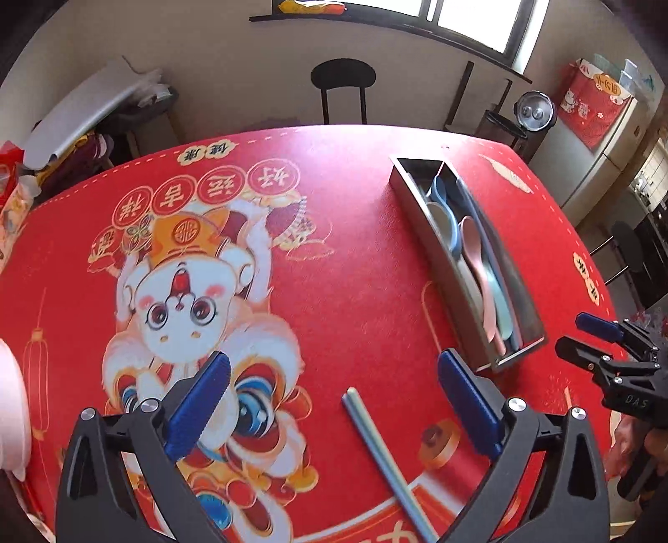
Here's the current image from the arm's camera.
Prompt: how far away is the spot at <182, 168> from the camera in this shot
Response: 32.0 centimeters

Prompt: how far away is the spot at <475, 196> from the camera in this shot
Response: 35.1 centimeters

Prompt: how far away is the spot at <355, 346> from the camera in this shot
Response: 22.1 centimeters

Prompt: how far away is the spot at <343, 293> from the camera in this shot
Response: 24.6 centimeters

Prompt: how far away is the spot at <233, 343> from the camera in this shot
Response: 21.1 centimeters

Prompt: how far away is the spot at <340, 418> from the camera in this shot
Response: 18.9 centimeters

